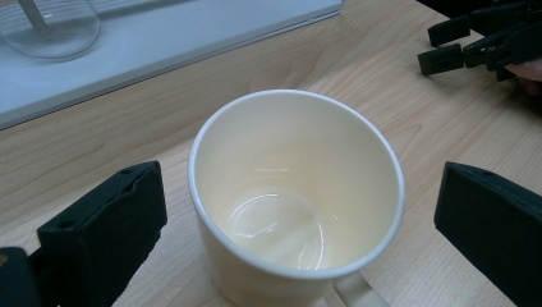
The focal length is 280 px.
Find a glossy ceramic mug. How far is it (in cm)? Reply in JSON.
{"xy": [295, 181], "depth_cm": 18.0}
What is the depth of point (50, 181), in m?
0.185
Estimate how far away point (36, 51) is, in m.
0.222
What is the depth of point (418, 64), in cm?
31.8
